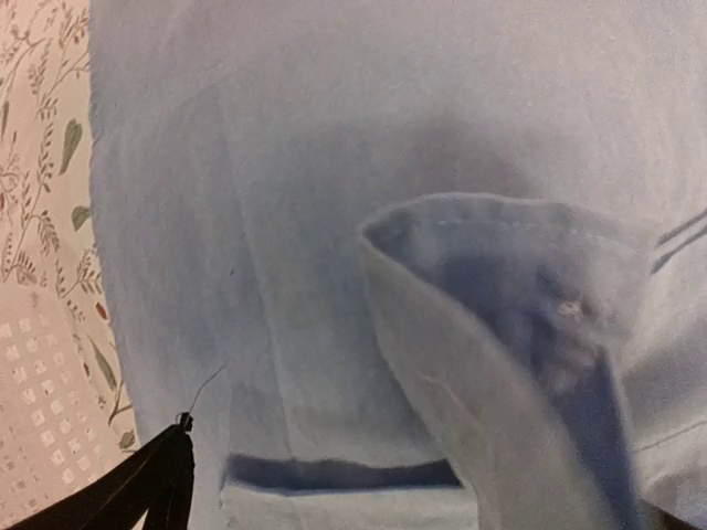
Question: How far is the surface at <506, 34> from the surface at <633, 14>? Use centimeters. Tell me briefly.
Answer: Close to 4cm.

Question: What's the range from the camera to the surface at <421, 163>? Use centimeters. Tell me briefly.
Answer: 10cm or so.

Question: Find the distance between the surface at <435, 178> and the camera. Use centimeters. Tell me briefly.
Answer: About 10cm from the camera.

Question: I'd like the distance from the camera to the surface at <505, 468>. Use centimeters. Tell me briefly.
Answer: It's 9cm away.

